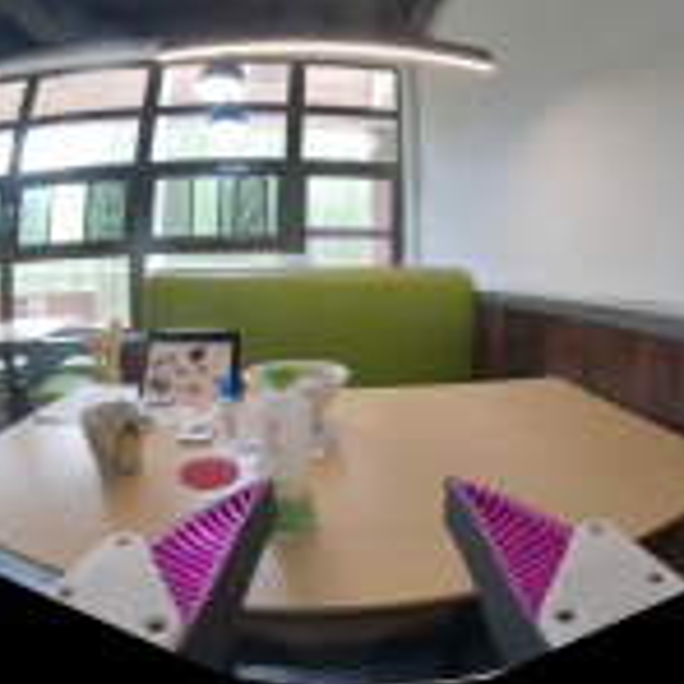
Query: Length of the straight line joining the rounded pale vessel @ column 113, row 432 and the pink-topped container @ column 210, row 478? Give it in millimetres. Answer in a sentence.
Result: The real-world distance between the rounded pale vessel @ column 113, row 432 and the pink-topped container @ column 210, row 478 is approximately 151 mm.
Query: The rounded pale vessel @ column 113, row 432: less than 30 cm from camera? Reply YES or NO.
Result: NO
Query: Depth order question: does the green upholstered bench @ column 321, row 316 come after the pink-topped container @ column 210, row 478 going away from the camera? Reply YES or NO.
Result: YES
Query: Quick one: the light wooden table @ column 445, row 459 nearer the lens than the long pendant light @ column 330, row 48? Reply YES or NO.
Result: YES
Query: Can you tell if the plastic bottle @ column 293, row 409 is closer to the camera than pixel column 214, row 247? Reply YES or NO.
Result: YES
